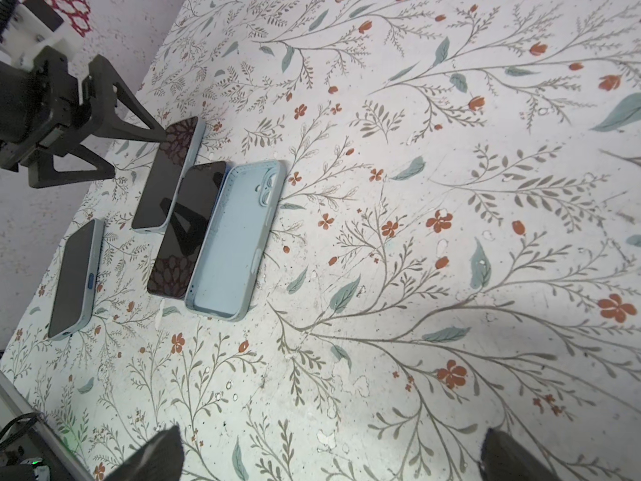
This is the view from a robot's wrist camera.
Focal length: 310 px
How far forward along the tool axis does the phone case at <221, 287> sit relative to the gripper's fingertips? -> 19.5 centimetres.
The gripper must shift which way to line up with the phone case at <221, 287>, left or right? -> Left.
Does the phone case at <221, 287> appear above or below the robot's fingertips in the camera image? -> Above.
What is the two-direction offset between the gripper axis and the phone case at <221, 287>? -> 10.4 centimetres to the left / 5.7 centimetres down.
